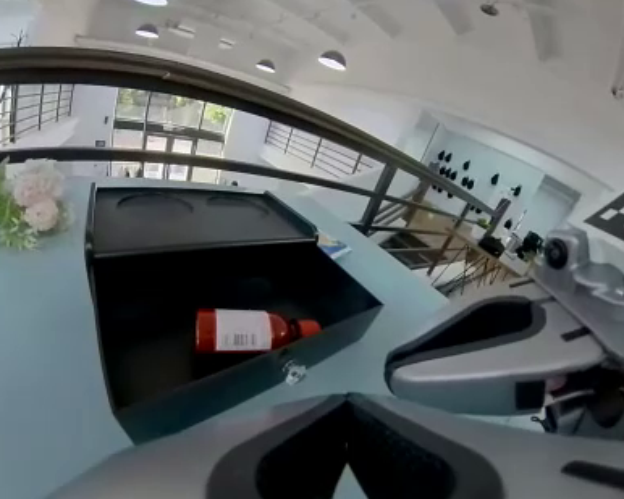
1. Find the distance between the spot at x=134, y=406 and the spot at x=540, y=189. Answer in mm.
Roughly 6528 millimetres in a straight line.
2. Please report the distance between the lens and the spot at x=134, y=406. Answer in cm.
Looks like 9 centimetres.
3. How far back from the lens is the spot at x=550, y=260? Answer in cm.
It's 10 centimetres away.
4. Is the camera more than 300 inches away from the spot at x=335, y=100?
no
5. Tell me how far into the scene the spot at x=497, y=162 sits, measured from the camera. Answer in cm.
Roughly 457 centimetres.
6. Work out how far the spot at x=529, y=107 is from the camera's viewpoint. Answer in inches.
Its depth is about 109 inches.
